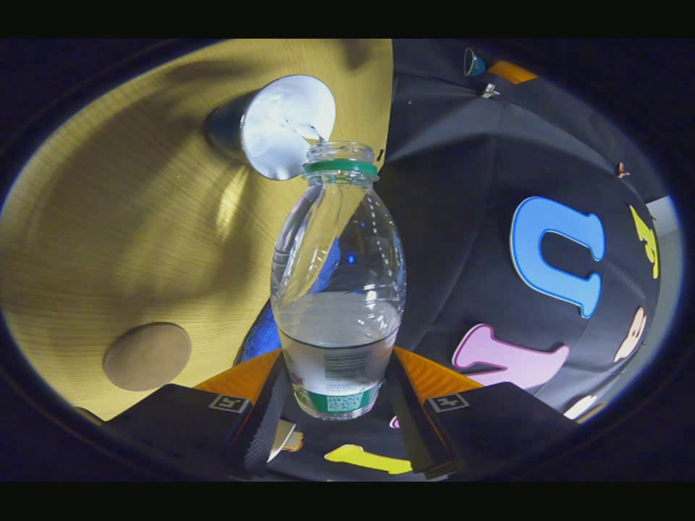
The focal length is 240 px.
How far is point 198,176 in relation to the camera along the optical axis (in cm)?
8.5

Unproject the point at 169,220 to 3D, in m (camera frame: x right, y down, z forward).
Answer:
(-0.081, -0.022, 0.081)

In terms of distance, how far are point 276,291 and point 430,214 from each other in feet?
1.464

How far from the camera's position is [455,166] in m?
0.421

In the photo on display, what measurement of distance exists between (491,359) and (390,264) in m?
0.456

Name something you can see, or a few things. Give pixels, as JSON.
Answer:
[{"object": "round brown coaster", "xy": [148, 356]}, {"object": "teacup", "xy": [278, 126]}, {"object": "water bottle", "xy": [338, 289]}]

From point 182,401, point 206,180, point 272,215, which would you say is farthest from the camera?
point 272,215

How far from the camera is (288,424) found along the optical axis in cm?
43.8

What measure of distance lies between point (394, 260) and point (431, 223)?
0.414 metres

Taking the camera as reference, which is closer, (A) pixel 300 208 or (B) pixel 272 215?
(A) pixel 300 208

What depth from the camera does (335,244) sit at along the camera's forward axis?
3.51 inches

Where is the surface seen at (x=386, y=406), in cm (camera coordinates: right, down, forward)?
(9.1, 36.9, 41.6)

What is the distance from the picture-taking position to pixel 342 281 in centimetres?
9.1

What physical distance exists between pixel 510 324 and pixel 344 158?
0.500 m

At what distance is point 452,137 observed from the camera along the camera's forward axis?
1.292ft

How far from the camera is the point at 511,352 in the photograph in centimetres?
36.4

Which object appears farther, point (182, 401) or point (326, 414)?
point (326, 414)

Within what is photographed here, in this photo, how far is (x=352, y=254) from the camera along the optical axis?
0.296ft
